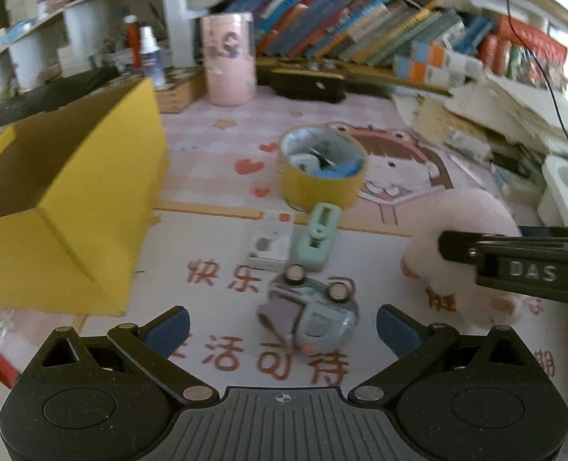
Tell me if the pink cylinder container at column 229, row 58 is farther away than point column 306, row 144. Yes
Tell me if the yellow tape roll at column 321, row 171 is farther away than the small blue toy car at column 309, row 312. Yes
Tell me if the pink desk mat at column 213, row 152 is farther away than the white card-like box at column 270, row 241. Yes
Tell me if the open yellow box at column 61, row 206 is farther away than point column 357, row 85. No
